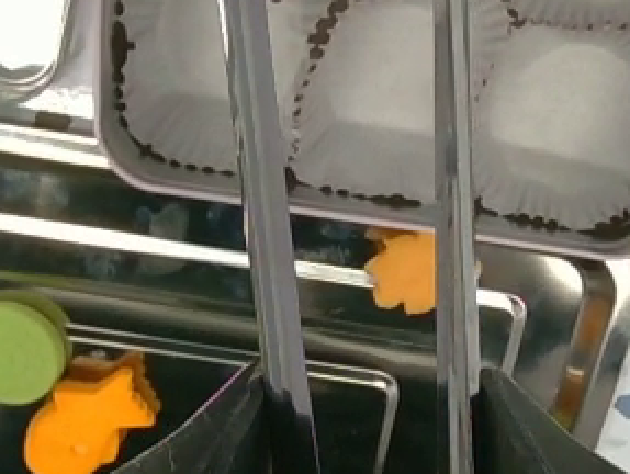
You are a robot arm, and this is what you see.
sensor-to-point <563, 404> distance: 35.3 cm
point <541, 211> depth estimate: 29.8 cm
more distant of point <99, 75> / point <356, 446>: Point <356, 446>
point <80, 47> camera distance: 31.7 cm
depth of point <77, 319>: 35.9 cm
point <152, 224> depth: 34.0 cm
